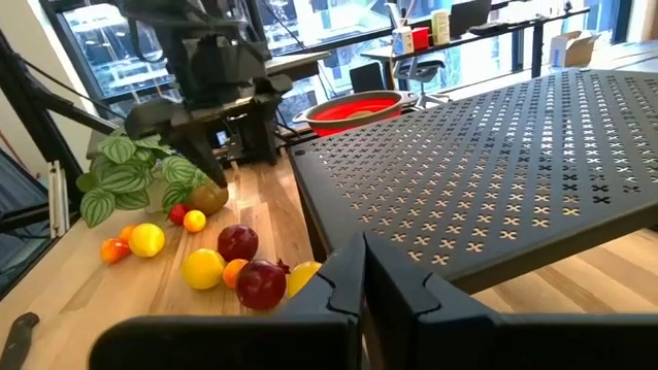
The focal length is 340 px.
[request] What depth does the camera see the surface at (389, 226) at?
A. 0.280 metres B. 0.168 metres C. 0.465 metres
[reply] B.
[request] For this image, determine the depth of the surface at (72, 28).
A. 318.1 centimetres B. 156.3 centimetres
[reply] A.
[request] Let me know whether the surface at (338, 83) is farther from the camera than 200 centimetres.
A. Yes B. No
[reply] A.
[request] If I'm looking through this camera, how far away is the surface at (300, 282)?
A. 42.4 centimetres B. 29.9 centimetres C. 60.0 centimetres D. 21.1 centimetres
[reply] B.
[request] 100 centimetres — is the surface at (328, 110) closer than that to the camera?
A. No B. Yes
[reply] B.
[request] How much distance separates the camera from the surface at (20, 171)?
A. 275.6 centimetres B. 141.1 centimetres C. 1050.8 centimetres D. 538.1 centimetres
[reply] A.
